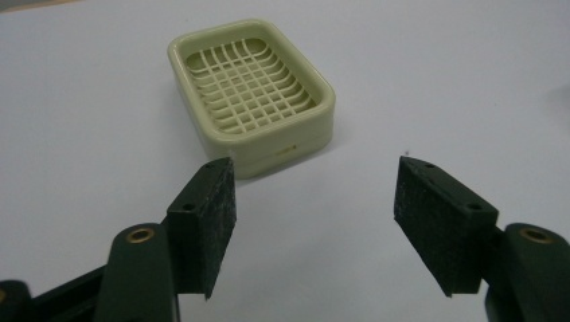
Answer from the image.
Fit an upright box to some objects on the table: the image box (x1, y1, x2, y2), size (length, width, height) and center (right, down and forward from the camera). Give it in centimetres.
pale green soap dish: [168, 20, 335, 178]; [12.3, 8.5, 3.2]; [-2.7, -5.0, 20.7] cm

